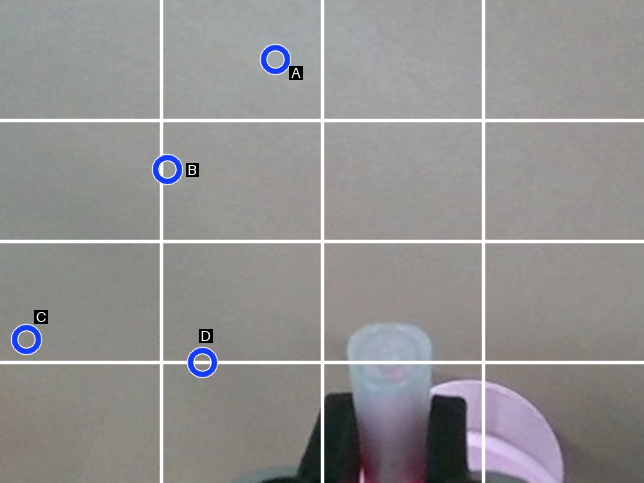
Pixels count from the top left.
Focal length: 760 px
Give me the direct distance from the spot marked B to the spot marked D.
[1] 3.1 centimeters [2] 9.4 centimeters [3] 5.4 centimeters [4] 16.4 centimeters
2

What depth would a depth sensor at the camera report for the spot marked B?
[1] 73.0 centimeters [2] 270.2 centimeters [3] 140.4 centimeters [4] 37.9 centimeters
4

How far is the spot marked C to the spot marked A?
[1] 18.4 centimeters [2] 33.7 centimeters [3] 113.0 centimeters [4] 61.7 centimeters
1

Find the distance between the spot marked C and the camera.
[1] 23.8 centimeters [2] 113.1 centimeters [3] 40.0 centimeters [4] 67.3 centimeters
3

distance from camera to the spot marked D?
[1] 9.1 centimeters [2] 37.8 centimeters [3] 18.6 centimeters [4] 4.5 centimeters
2

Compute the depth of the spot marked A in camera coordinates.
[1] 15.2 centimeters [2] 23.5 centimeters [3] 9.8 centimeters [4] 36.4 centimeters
4

